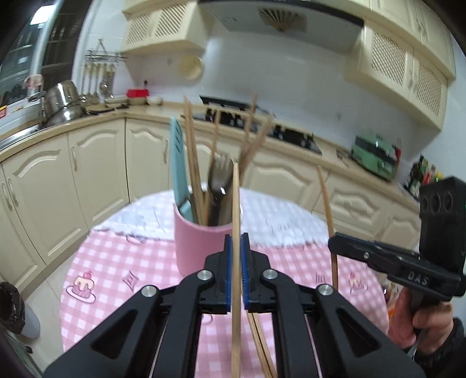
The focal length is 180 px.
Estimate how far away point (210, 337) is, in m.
0.16
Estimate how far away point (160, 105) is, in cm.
139.6
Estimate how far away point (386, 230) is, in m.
0.70
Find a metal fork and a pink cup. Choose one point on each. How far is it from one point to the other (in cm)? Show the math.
Metal fork: at (220, 175), depth ≈ 22.2 cm
Pink cup: at (196, 242), depth ≈ 17.8 cm
Gap across the image ≈ 7.7 cm
Depth gap = 22.2 - 17.8 = 4.4 cm
Distance = √(gap across the image² + depth gap²) = √(7.7² + 4.4²) = 8.9 cm
